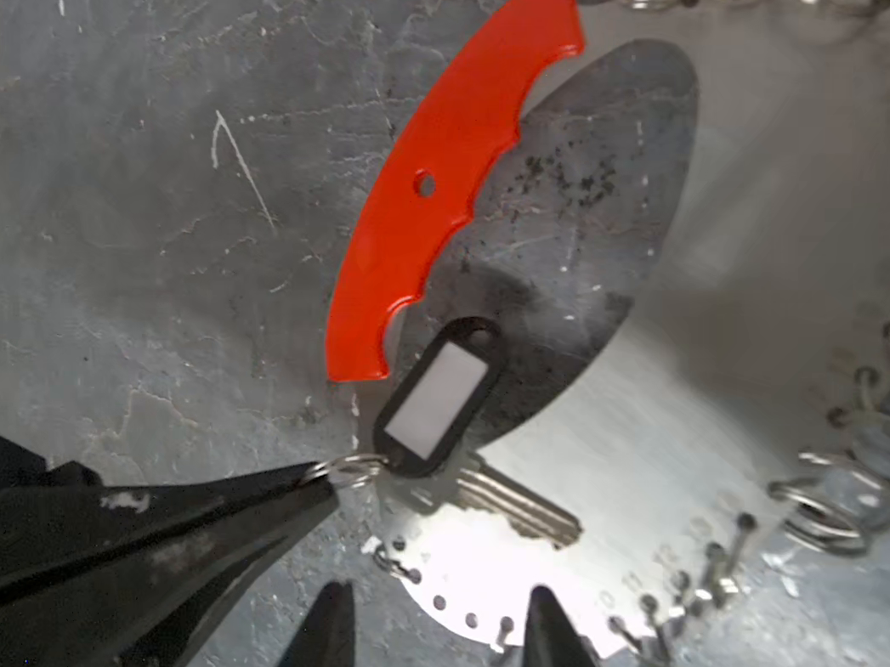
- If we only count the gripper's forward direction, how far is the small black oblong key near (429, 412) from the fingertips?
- 7 cm
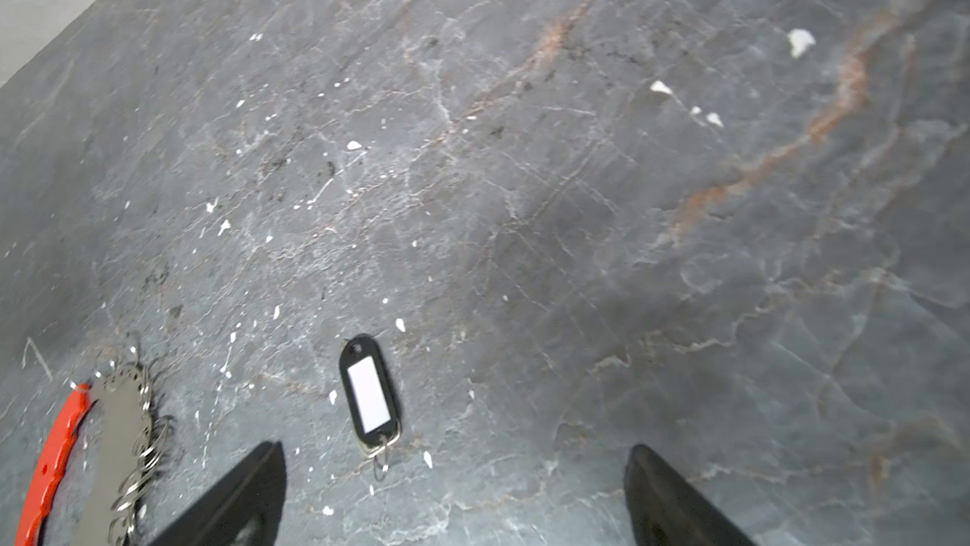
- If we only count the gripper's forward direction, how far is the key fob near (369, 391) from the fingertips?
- 7 cm
